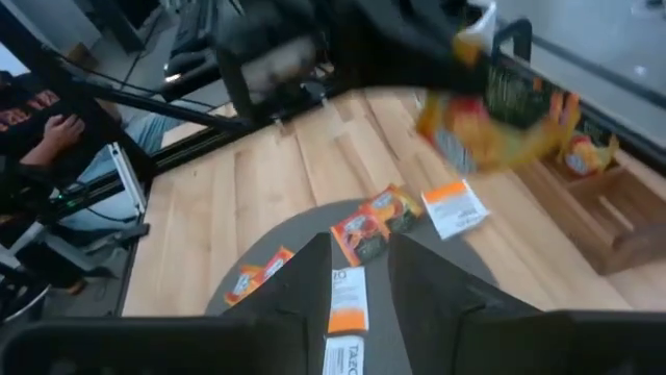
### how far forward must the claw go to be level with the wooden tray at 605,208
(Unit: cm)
around 23.9 centimeters

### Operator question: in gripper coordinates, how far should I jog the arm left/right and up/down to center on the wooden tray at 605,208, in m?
0.289 meters to the right; 0.092 meters down

